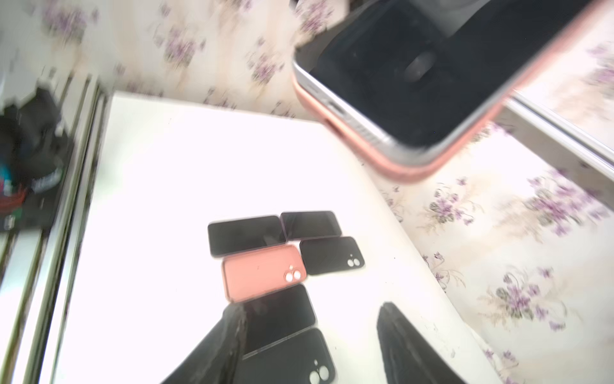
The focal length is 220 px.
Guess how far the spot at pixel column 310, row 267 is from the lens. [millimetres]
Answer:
~445 mm
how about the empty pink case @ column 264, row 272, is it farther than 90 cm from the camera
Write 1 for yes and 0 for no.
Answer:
0
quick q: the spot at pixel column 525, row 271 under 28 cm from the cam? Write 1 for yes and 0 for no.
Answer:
0
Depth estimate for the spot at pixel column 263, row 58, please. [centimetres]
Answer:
~66.6 cm
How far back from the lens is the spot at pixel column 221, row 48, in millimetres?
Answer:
~602 mm
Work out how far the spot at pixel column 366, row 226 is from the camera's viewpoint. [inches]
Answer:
~23.3 in
